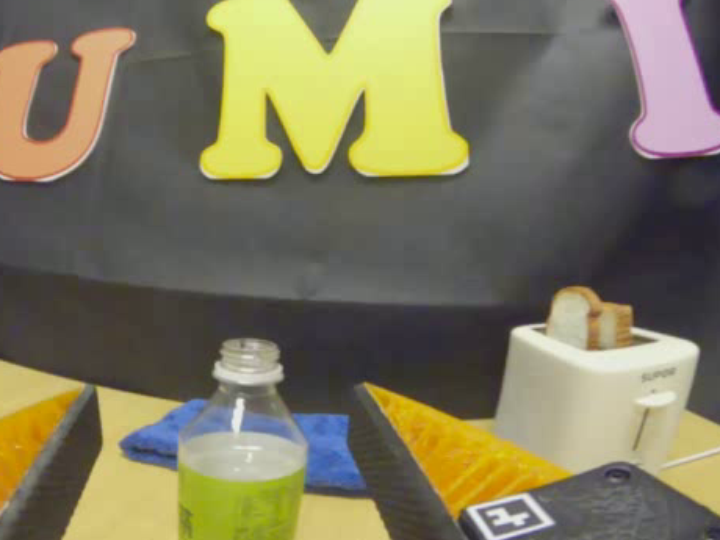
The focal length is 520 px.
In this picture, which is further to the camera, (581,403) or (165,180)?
(165,180)

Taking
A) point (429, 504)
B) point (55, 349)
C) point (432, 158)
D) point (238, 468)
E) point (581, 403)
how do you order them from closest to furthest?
point (429, 504) < point (238, 468) < point (581, 403) < point (432, 158) < point (55, 349)

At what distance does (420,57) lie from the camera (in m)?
0.609

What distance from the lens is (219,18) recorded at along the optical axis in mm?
653

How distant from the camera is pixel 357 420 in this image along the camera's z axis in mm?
156

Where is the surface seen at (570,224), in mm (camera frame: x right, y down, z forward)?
(261, -49, 578)

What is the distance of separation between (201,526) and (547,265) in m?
0.494

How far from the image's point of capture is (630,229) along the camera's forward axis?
1.850 ft

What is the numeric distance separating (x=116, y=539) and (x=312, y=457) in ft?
0.735

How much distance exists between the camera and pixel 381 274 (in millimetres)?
615

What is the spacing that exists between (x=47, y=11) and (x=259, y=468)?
100.1 centimetres

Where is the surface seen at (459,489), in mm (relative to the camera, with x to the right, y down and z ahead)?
(26, 58, 104)

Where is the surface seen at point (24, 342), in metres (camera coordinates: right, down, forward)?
(-0.544, 0.166, 0.702)

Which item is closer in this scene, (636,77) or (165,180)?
(636,77)

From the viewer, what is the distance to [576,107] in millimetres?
570

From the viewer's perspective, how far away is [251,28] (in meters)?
0.645

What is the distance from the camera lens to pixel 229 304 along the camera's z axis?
2.106 feet

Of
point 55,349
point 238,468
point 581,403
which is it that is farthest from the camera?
point 55,349

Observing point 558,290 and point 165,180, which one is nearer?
point 558,290

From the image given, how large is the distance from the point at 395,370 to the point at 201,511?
0.416 m

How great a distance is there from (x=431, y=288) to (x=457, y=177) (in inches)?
6.08

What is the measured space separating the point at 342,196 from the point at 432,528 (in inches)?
22.06

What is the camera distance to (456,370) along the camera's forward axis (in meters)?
0.610
